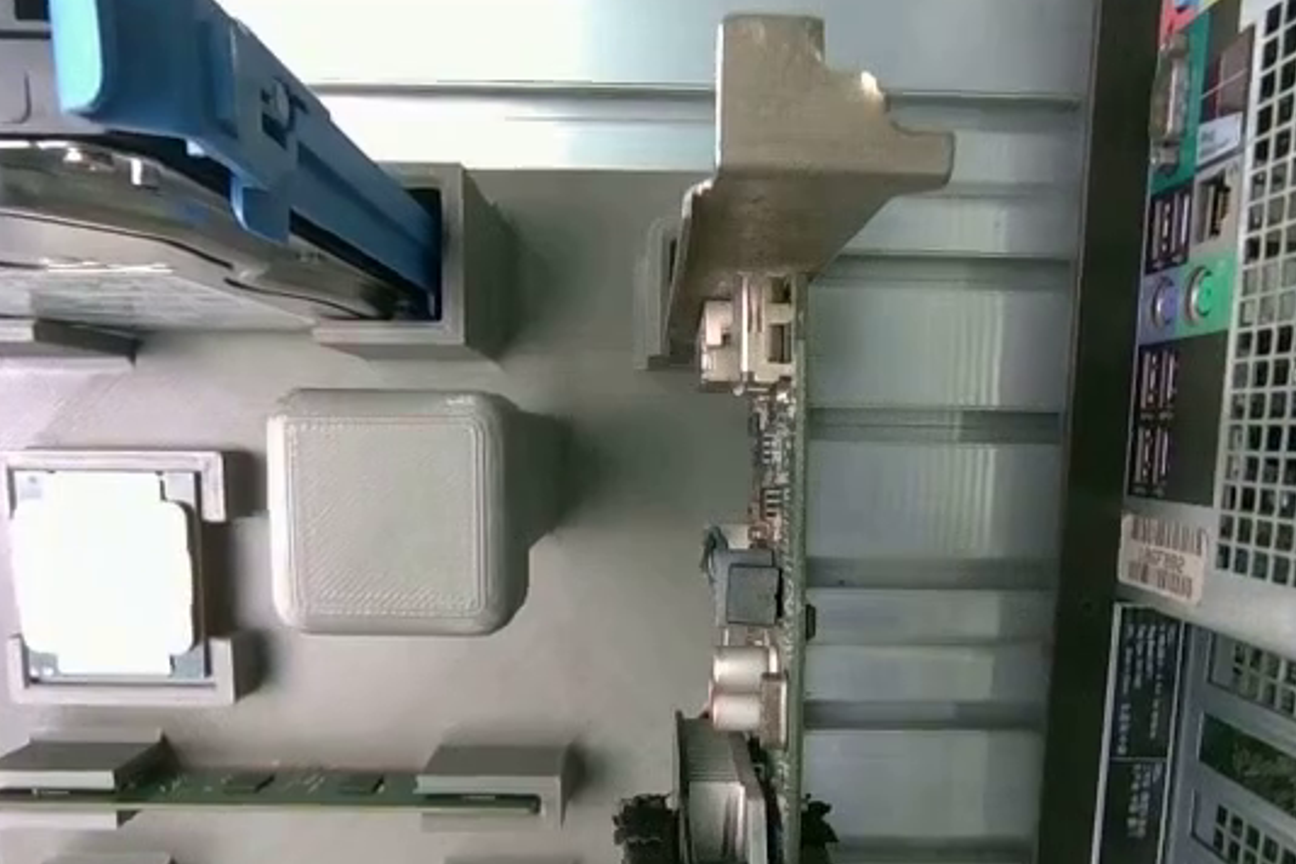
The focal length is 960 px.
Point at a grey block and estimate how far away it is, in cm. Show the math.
Pixel: (445, 476)
Edges: (411, 391), (411, 634)
Span in pixels = 634 − 391 = 243 px
Physical span ≈ 2.8 cm
Depth = focal length × physical span ÷ span in pixels = 960 × 2.8 ÷ 243 = 11.1 cm
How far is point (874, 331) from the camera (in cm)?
24.9
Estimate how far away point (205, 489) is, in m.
0.238
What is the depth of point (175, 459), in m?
0.236
